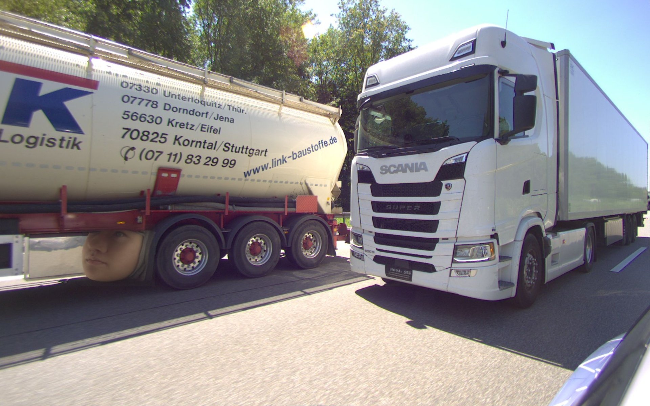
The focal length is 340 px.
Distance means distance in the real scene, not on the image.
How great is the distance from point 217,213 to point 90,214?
1874 millimetres

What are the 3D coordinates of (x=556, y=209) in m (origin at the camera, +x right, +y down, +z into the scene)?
(3.84, 0.16, 5.49)

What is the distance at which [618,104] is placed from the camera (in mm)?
9051

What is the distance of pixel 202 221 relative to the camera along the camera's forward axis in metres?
5.74

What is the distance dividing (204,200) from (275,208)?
4.76ft

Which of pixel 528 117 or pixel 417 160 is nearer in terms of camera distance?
pixel 528 117

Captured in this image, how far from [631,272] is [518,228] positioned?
474 centimetres

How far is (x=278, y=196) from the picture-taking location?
7.30 meters

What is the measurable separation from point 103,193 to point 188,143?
146 centimetres

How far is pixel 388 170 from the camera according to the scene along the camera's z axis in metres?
5.45

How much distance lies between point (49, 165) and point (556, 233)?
7.55 m

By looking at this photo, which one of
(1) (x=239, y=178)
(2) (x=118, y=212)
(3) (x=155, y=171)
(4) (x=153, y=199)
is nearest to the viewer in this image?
(2) (x=118, y=212)

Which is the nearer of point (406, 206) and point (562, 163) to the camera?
point (406, 206)

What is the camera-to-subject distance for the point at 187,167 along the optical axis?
571cm

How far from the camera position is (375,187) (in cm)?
571

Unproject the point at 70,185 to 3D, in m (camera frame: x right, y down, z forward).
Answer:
(-3.61, -0.19, 4.85)

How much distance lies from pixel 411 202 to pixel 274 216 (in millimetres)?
2781

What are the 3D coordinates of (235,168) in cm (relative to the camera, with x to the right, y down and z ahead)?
(-159, -54, 629)

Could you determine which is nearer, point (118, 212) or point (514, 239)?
point (514, 239)

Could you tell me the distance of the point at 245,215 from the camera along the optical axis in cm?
656

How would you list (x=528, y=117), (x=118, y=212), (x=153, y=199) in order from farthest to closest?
(x=153, y=199) > (x=118, y=212) > (x=528, y=117)

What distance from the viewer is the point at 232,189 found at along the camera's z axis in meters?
6.50

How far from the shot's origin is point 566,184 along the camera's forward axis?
5955 millimetres
